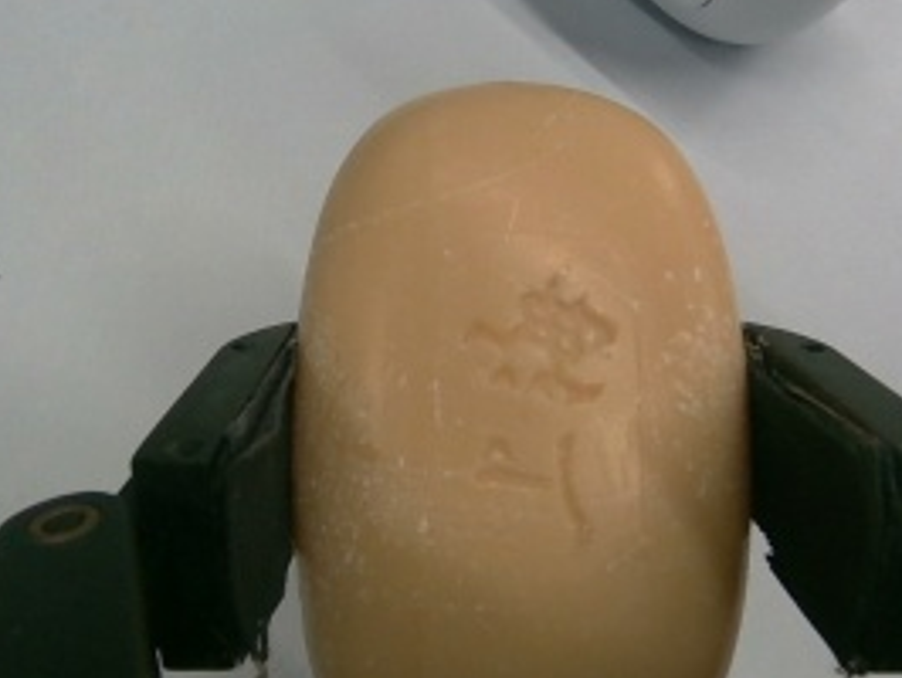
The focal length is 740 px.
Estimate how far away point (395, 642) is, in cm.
7.6
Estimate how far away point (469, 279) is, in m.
0.08
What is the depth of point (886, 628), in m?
0.07
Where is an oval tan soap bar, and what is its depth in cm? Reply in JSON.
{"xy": [520, 462], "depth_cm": 7.6}
